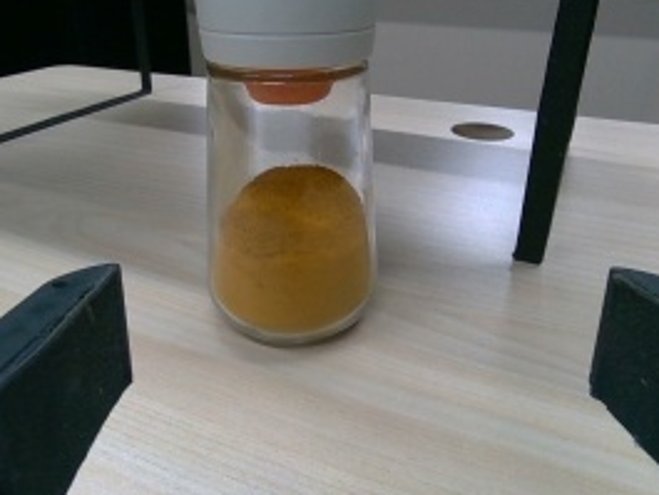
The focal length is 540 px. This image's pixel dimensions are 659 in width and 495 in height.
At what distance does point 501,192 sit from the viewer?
38.7cm

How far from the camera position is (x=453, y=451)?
188mm

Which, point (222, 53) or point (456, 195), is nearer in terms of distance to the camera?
point (222, 53)

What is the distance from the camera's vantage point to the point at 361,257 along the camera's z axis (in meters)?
0.233

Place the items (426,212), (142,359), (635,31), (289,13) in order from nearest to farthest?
(289,13), (142,359), (426,212), (635,31)

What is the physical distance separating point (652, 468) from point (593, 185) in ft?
0.858

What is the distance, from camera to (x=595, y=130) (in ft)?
1.709

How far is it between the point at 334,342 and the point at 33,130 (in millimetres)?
403

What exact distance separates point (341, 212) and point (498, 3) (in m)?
1.330

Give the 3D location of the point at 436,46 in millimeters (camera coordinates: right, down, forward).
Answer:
(283, -535, 1449)

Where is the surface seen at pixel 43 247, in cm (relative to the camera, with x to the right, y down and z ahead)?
(-16.5, 0.0, 30.4)

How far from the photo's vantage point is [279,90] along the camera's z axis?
0.189 metres

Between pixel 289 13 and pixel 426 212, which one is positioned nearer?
pixel 289 13

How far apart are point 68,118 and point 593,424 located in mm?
517

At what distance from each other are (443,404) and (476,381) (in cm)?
1.9

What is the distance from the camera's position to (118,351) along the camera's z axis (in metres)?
0.089

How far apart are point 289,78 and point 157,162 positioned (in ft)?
0.884

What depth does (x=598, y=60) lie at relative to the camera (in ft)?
4.282

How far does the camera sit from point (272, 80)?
0.187 meters

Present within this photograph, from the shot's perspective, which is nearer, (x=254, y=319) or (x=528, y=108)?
(x=254, y=319)

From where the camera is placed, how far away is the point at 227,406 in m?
0.203

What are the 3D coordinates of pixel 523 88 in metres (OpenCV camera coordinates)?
(0.495, -0.407, 1.402)

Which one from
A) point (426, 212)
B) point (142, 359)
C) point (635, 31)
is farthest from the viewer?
point (635, 31)
